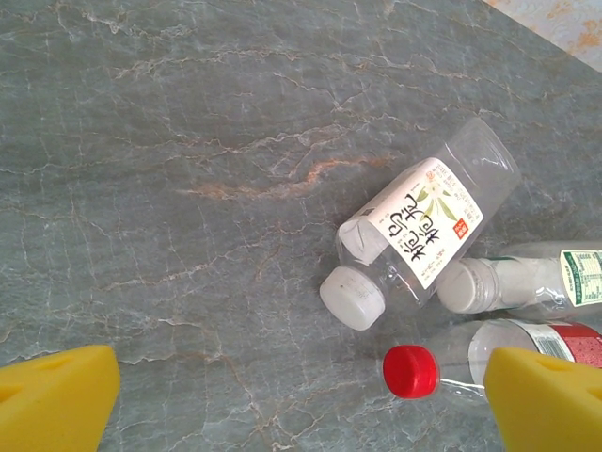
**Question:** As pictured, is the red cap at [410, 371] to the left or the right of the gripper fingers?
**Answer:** right

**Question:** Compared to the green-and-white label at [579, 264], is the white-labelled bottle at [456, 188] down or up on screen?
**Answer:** up

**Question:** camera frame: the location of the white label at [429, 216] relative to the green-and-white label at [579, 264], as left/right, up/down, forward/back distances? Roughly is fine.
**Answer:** left 13 cm, then up 4 cm, then back 4 cm

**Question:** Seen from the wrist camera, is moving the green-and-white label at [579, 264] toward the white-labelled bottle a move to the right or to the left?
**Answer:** left

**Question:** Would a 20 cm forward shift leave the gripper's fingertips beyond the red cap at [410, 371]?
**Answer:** yes

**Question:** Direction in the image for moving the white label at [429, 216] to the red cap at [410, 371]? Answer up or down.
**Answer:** down

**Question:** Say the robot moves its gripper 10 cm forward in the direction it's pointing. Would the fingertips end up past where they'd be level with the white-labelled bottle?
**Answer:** no

